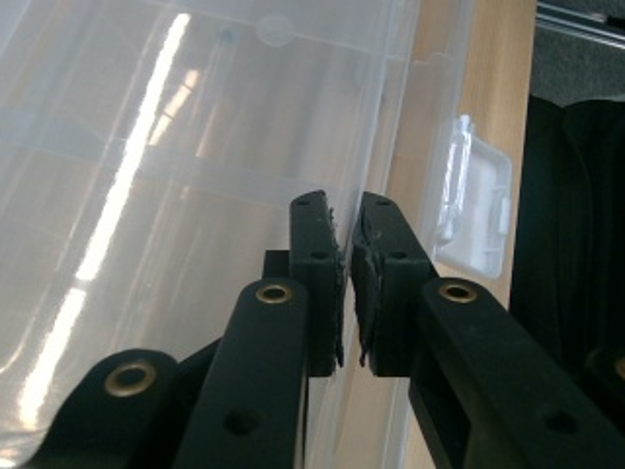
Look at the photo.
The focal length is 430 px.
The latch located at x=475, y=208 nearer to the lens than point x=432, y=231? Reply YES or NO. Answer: NO
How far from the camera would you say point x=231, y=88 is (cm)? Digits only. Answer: 21.4
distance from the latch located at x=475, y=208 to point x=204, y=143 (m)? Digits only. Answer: 0.140
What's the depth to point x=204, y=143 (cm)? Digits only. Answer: 20.5
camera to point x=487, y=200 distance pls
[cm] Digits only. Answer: 22.2
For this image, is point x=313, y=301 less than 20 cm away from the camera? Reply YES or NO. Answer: YES
